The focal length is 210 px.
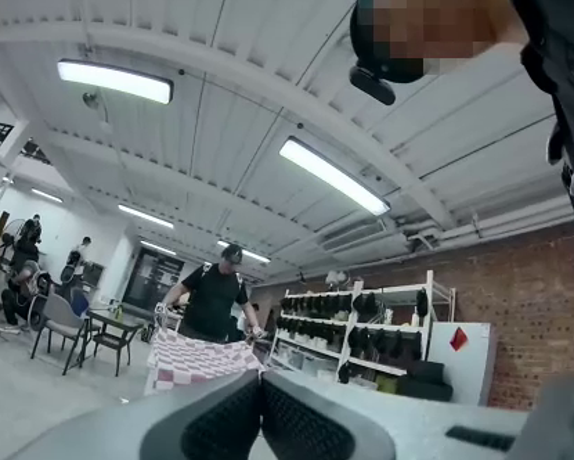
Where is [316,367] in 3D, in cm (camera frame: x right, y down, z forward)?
(46.7, 193.2, 256.8)

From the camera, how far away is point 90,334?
5.488ft

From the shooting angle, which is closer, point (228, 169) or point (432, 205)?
point (432, 205)

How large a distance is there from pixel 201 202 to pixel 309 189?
1963 millimetres

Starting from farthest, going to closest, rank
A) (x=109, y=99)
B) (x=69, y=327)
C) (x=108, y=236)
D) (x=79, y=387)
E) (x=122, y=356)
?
1. (x=108, y=236)
2. (x=122, y=356)
3. (x=109, y=99)
4. (x=69, y=327)
5. (x=79, y=387)

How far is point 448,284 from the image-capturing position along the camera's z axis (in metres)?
2.240

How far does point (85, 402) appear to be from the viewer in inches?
34.42

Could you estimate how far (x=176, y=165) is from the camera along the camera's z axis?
2807mm

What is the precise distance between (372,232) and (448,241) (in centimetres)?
97.7

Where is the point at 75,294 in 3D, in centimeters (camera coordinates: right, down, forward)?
(-270.9, 71.1, 179.6)

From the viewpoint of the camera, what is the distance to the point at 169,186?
324.3cm

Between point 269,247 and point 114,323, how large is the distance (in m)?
3.356

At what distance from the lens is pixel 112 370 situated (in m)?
1.639

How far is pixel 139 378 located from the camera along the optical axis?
5.782ft

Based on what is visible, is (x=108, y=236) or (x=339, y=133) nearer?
(x=339, y=133)

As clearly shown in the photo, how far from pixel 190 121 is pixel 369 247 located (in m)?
2.899

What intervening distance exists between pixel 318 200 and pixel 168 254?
365.6 centimetres

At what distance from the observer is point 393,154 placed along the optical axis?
2015 millimetres

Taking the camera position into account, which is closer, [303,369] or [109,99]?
[109,99]

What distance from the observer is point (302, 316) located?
3.555 metres

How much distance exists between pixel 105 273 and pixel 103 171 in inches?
90.40

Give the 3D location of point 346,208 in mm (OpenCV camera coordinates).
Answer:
(847, -316, 3009)

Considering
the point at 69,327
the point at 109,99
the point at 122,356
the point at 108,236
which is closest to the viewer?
the point at 69,327
